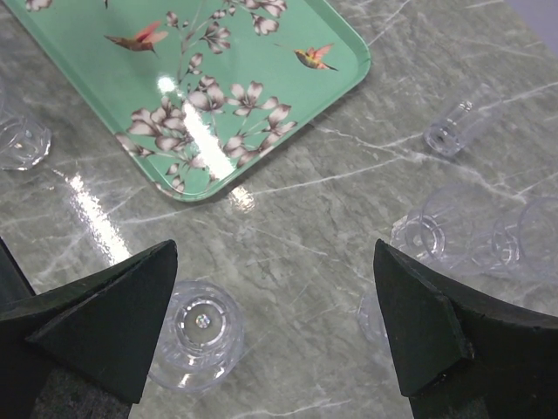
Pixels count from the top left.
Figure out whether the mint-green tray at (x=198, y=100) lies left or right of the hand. Left, no doubt.
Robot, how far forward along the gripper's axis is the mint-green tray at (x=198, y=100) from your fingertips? Estimated 27.0 centimeters.
